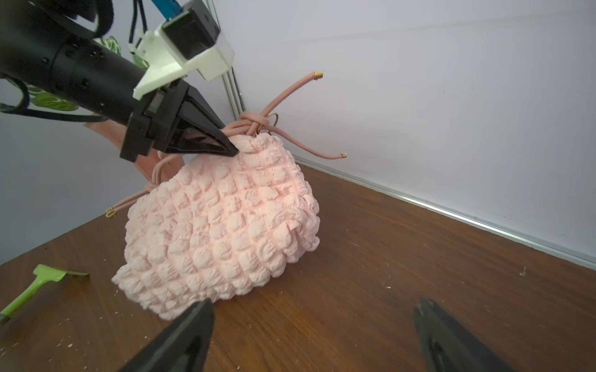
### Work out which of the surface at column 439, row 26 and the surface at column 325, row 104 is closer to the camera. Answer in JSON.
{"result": "surface at column 439, row 26"}

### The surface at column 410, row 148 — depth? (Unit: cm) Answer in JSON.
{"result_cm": 42.0}

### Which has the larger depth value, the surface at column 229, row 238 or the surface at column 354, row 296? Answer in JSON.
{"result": "surface at column 354, row 296"}

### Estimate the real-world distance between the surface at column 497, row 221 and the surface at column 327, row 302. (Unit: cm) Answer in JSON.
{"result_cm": 32.7}

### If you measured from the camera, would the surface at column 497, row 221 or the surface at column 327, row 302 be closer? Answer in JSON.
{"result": "surface at column 327, row 302"}

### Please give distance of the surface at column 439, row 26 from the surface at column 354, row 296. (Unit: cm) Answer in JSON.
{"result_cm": 40.2}

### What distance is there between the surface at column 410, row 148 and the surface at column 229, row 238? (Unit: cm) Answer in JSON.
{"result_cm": 36.9}

